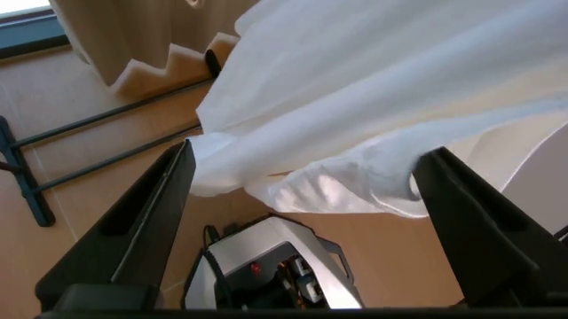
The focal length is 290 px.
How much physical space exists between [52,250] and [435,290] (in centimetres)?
168.2

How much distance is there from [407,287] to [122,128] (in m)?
1.48

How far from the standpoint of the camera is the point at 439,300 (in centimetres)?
145.3

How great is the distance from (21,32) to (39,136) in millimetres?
365

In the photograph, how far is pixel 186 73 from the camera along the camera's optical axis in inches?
48.32

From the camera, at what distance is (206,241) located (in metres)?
0.95

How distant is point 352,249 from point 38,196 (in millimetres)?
1266

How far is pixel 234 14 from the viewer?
1.11 meters

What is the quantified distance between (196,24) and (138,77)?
1.039 feet

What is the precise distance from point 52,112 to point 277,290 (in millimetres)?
1001

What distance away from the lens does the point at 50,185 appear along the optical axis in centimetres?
98.6

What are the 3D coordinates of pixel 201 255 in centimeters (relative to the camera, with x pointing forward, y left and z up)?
(89.2, 24.5, -29.8)

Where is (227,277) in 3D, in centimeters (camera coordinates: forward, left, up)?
(88.8, 16.5, -36.6)

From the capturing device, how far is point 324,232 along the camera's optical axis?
1.33 meters

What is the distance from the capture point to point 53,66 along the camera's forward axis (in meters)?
1.04

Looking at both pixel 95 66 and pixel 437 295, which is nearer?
pixel 95 66

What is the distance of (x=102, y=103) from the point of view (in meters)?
1.08

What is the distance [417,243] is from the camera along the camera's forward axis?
1.48 metres

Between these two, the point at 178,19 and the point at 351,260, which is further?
the point at 351,260

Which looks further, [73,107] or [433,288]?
[433,288]

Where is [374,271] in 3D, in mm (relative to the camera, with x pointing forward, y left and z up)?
(1372, -449, -537)
